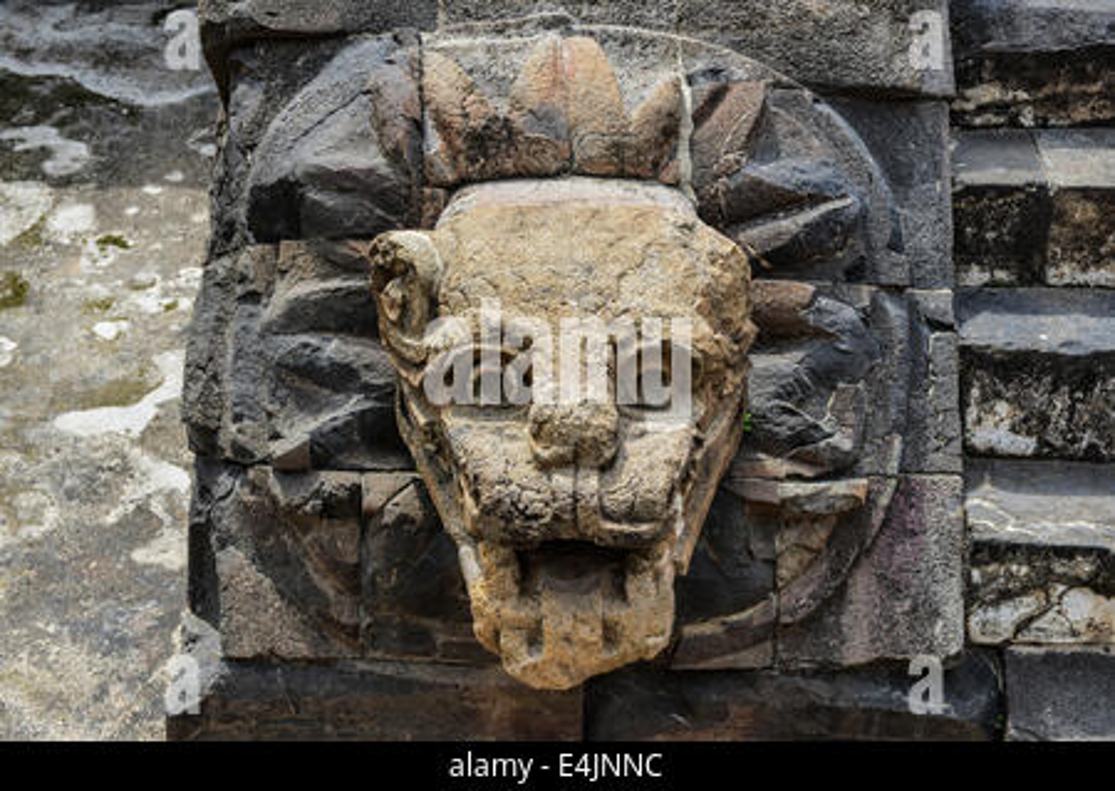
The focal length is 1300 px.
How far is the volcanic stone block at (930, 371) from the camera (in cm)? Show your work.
Edges: (933, 289), (932, 473)
Physical size ≈ 34.8 cm
Apparent size = √((933 − 932)² + (473 − 289)²) = 184 px
Distance from the camera = focal length × physical size / apparent size = 1300 × 34.8 / 184 = 245.9 cm
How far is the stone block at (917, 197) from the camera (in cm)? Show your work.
Edges: (892, 98), (901, 286)
Physical size ≈ 36.4 cm
Apparent size = √((901 − 892)² + (286 − 98)²) = 188 px
Distance from the camera = focal length × physical size / apparent size = 1300 × 36.4 / 188 = 251.7 cm
